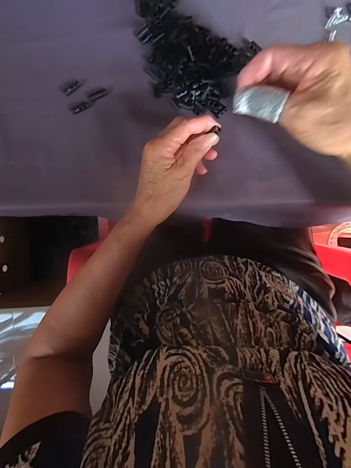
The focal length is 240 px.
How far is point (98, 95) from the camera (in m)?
0.33
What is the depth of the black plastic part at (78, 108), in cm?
33.2
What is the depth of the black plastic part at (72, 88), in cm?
33.5
